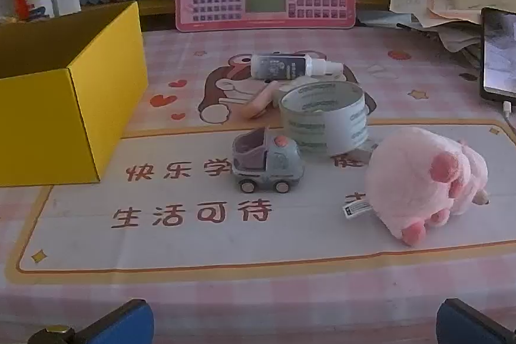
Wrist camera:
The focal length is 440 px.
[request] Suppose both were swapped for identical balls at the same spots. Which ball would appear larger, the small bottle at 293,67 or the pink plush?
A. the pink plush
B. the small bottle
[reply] A. the pink plush
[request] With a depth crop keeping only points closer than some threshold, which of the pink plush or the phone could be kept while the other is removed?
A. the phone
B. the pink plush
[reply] B. the pink plush
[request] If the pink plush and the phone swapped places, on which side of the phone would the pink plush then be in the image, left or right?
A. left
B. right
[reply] B. right
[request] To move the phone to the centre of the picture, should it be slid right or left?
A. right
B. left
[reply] B. left
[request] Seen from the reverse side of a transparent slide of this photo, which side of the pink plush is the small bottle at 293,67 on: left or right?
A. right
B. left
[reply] A. right
